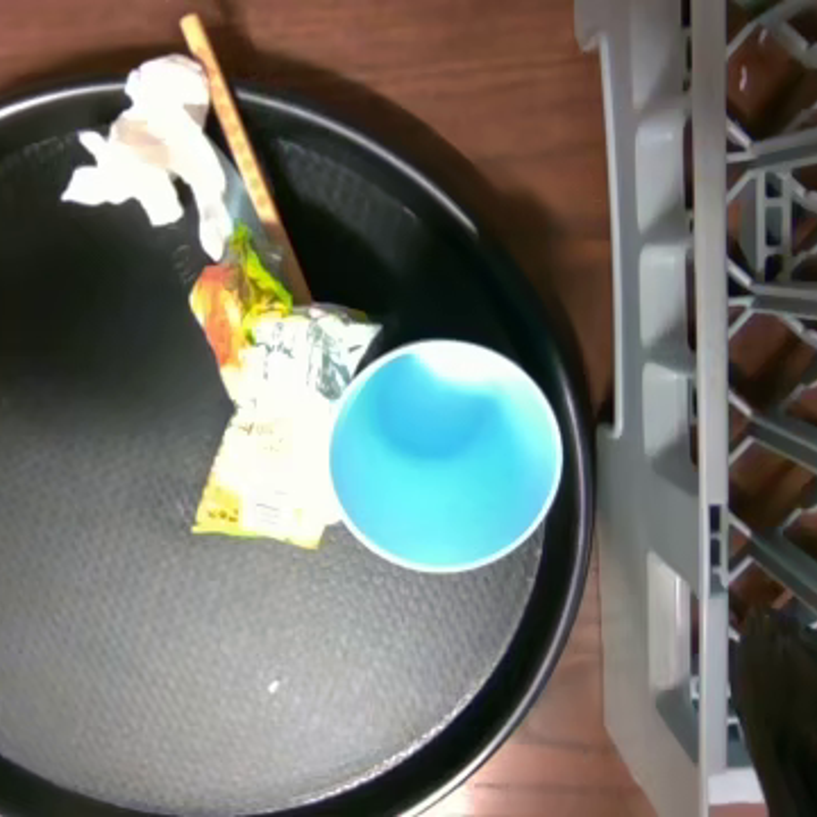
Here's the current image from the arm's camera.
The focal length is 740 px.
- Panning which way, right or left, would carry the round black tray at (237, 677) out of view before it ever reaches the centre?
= right
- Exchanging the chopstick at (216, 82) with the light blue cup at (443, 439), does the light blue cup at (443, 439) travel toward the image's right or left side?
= left
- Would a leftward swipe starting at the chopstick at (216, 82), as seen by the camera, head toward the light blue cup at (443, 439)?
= no
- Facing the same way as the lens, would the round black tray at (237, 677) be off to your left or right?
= left
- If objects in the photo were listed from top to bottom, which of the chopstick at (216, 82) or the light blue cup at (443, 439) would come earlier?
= the chopstick
